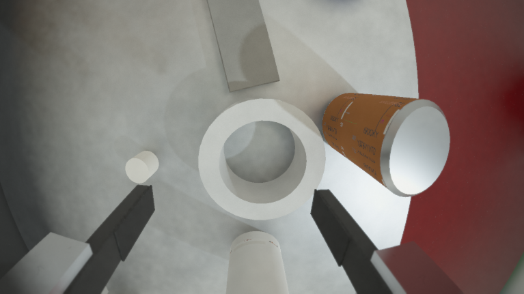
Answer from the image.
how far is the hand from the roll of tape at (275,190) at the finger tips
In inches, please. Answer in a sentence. Distance from the claw tips to the roll of tape is estimated at 4.6 inches.
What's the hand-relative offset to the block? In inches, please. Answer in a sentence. To touch the block, the robot must shift its gripper 0.2 inches to the right, 4.3 inches up and 4.2 inches forward.
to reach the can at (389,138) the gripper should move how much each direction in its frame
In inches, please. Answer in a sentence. Relative to the jaws and in their own frame, the can at (389,138) is 3.6 inches to the right, 1.2 inches up and 0.3 inches forward.
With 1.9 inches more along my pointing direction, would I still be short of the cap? yes
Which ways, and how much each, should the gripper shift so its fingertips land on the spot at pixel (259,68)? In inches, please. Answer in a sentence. Reaching the spot at pixel (259,68) means the fingers travel 0.9 inches to the right, 2.9 inches up and 4.1 inches forward.
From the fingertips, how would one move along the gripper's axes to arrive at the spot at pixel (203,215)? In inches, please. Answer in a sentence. The displacement from the fingertips to the spot at pixel (203,215) in the end-effector frame is 1.5 inches to the left, 3.6 inches down and 5.1 inches forward.
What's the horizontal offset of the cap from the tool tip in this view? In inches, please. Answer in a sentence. The side offset from the fingertips to the cap works out to 3.7 inches to the left.
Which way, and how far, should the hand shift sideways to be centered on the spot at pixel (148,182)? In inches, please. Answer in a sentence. To line the gripper up with the spot at pixel (148,182), it needs to move 4.0 inches to the left.
